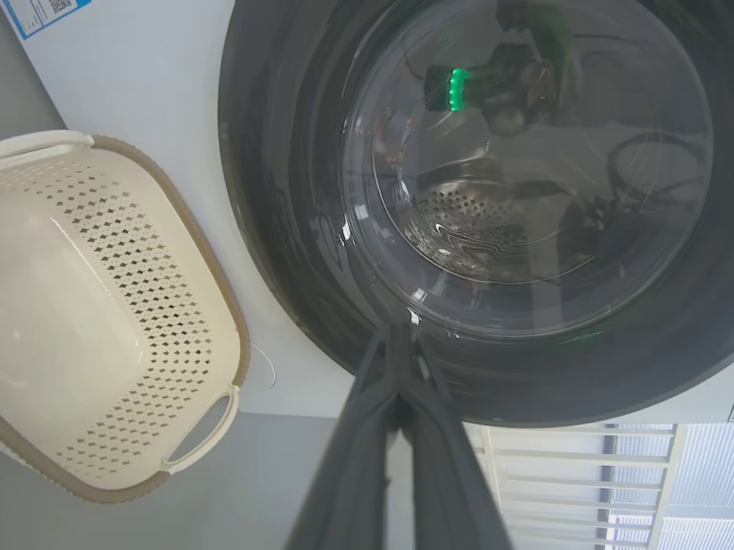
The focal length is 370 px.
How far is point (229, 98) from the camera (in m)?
0.284
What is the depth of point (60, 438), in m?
0.351
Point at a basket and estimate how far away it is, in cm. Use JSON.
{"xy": [84, 338], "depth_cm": 39.6}
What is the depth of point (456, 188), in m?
0.327
